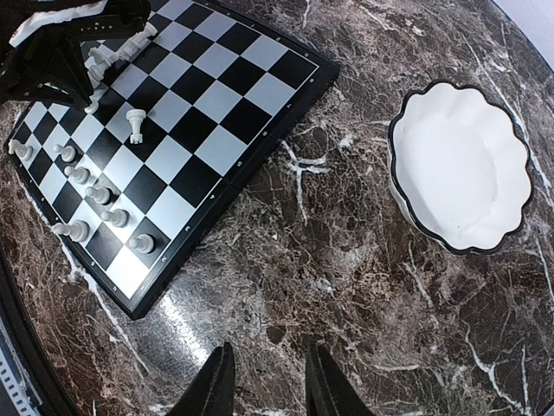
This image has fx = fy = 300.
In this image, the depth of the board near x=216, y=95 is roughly 24.0cm.
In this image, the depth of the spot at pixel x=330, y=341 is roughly 22.2cm.
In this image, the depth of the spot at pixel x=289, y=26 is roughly 26.4cm.
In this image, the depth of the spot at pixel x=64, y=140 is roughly 24.8cm.
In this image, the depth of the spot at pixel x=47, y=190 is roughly 24.2cm.
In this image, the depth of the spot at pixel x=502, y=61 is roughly 24.2cm.
